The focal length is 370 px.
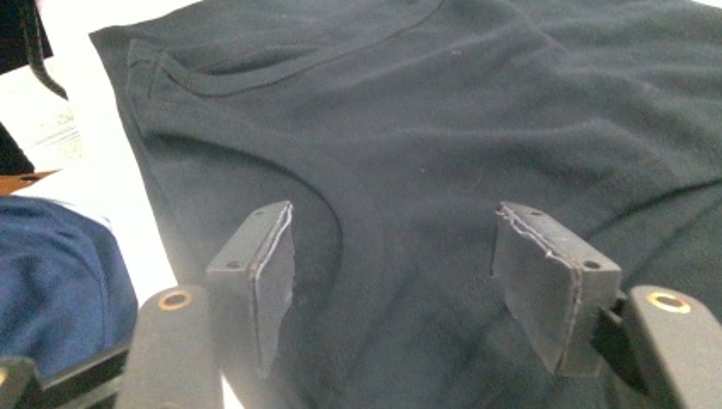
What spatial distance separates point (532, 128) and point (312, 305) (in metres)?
0.141

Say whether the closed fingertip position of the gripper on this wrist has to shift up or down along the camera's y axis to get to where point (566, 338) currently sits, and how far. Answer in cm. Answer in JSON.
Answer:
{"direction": "down", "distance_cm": 1.8}

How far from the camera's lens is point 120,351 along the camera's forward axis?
6.8cm

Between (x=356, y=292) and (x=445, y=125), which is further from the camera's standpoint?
(x=445, y=125)

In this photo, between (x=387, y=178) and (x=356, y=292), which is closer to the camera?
(x=356, y=292)

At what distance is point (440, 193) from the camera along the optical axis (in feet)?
0.556

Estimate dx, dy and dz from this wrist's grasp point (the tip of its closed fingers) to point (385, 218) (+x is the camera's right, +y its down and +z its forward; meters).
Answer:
(0.003, -0.002, 0.051)

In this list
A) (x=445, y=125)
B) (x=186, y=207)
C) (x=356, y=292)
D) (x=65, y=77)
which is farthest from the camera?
(x=65, y=77)

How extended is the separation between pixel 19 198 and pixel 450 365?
13.74 inches

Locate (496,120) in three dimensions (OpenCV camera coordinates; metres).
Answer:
(0.072, -0.045, 0.194)

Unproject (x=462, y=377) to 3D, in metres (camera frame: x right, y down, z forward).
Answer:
(0.036, 0.060, 0.129)

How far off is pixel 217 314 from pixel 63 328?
0.208 m

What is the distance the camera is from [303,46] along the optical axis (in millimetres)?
233

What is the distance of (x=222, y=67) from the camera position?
224mm

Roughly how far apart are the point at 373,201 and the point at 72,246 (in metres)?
0.218

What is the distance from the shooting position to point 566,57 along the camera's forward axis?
22.1cm

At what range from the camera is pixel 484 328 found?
0.136 meters

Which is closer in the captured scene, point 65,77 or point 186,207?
point 186,207

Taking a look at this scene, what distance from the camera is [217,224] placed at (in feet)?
0.540

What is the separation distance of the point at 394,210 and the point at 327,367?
0.070 m

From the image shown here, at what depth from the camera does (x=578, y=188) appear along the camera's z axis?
16.9 centimetres

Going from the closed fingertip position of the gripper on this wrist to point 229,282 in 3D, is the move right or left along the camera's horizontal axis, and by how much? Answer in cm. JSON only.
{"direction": "left", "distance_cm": 3.4}

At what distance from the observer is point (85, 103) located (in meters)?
0.209

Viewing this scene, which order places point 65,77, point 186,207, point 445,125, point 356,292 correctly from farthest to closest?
1. point 65,77
2. point 445,125
3. point 186,207
4. point 356,292

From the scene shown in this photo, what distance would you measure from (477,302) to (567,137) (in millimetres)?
104

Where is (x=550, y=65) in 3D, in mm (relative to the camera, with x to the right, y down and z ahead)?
(113, -82, 217)

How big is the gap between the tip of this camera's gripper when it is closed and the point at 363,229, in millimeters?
49
